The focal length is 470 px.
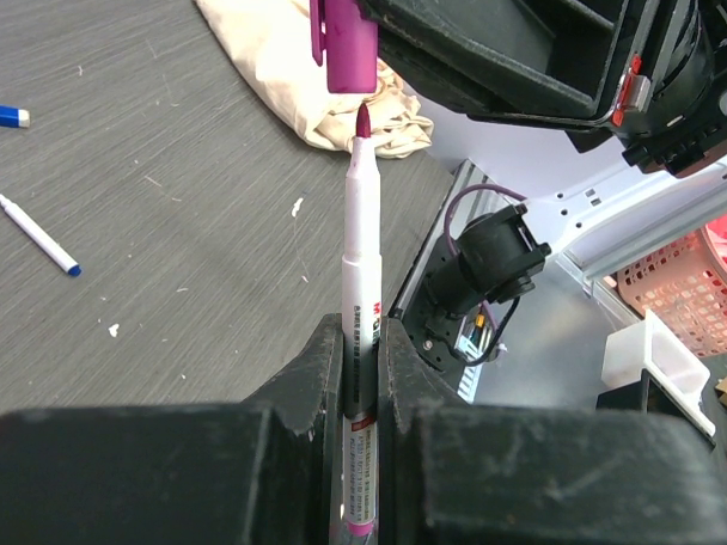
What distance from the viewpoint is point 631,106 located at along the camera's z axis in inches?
5.32

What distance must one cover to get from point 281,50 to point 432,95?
496 millimetres

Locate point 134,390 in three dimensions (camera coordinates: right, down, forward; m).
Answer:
(-0.169, 0.087, 0.342)

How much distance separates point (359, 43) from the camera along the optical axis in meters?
0.10

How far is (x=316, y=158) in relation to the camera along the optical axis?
58.0 cm

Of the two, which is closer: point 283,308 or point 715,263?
point 283,308

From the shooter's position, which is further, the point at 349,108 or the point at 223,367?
the point at 349,108

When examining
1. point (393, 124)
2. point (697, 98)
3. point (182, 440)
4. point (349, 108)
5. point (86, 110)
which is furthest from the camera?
point (393, 124)

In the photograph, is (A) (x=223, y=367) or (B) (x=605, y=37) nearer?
(B) (x=605, y=37)

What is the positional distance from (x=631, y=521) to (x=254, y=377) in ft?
1.29

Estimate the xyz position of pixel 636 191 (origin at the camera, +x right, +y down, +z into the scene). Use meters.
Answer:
(0.254, -0.075, 0.431)

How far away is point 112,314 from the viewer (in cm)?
36.0

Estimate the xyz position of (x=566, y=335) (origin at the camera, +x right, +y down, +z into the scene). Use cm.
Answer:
(30.3, 9.4, 69.7)

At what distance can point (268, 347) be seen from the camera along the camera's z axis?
421mm

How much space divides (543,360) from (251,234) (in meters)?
0.42

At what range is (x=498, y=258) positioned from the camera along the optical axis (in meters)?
0.46

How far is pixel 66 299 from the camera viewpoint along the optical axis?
1.138ft

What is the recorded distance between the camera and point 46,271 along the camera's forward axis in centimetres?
34.8

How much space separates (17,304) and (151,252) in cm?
10.5

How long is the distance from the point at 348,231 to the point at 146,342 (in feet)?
1.01

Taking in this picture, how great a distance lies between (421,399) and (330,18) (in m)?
0.08

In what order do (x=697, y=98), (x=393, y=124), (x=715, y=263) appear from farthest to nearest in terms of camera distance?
(x=715, y=263) > (x=393, y=124) > (x=697, y=98)

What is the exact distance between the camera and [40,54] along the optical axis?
1.427 ft
